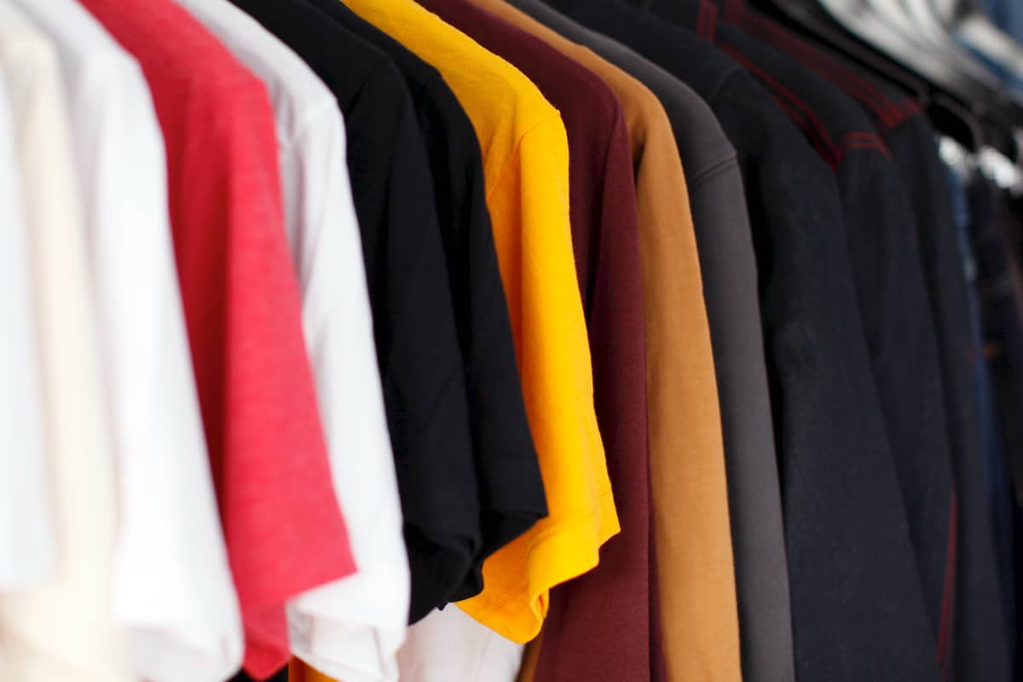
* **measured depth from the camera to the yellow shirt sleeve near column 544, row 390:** 67.1cm
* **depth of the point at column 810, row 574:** 80.9cm
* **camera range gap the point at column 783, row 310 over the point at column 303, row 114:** 20.3cm
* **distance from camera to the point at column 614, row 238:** 72.8cm
